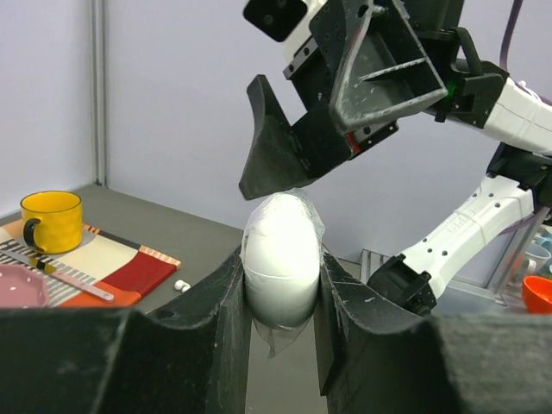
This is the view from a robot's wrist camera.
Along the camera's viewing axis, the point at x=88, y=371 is 3.1 centimeters out.
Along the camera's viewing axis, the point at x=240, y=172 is 82.3 centimeters out.
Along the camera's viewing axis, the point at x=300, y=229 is 10.7 centimeters out.
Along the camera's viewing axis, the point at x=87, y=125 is 84.4 centimeters out.
